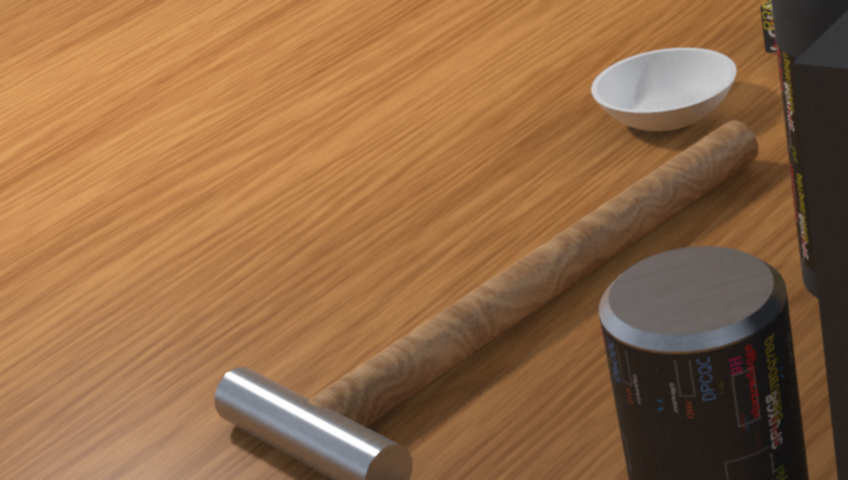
Q1. please estimate depth for the bowl @ [665, 87]
A1. Around 1.028 m.

Q2. Tell me the distance from the viewpoint to the hammer @ [467, 324].
A2. It's about 0.816 m away.

Q3. From the camera, how far is the point at [118, 226]?
A3. 1.028 m.

Q4. what is distance of the point at [464, 323] to the camera
A4. The point at [464, 323] sits about 0.816 m away.

Q5. What is the depth value of the point at [306, 427]?
A5. It's roughly 0.763 m from the lens.

Q6. depth of the point at [449, 318]
A6. 0.816 m or so.

Q7. What distance separates the point at [800, 108] from the camera?
A7. Roughly 0.536 m.

Q8. How far does the camera sit from the point at [645, 194]?
A8. Roughly 0.884 m.

